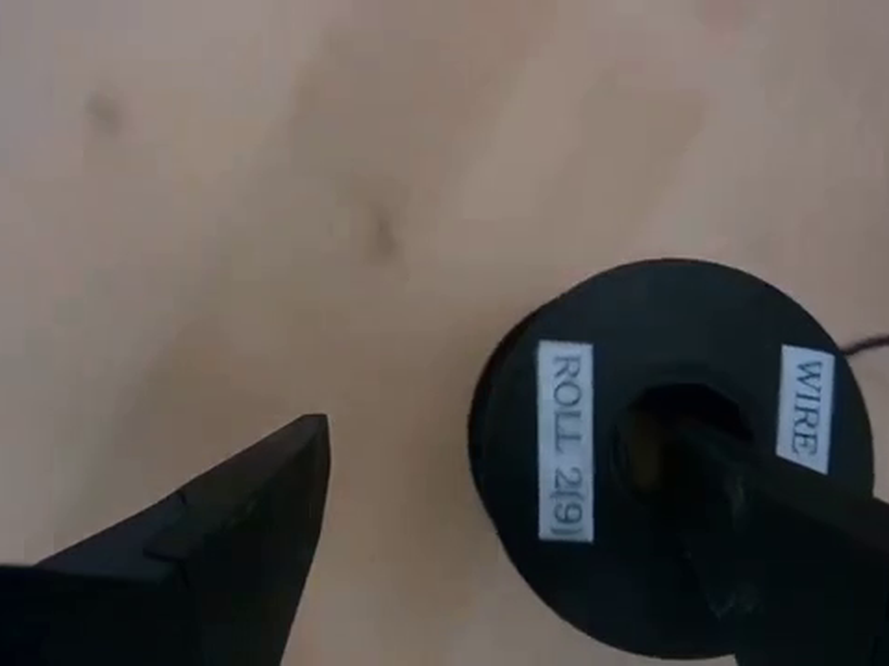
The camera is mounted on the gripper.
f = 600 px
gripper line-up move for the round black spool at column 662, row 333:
right by 2.4cm, up by 2.4cm
